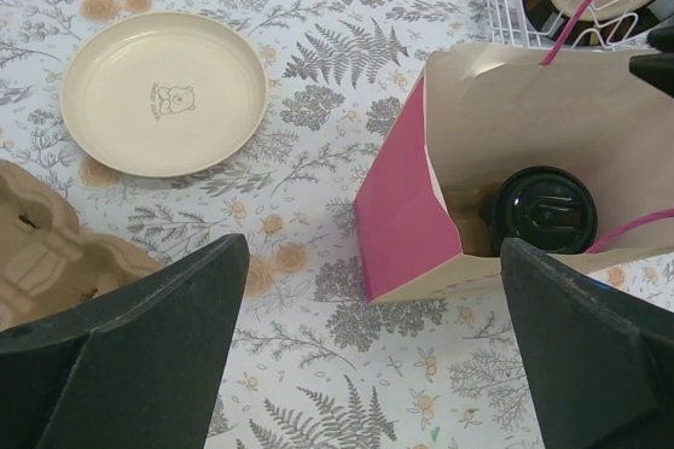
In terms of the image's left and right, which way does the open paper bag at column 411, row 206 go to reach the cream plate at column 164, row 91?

left

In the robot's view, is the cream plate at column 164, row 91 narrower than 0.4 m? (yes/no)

yes

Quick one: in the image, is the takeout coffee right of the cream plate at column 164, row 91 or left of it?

right

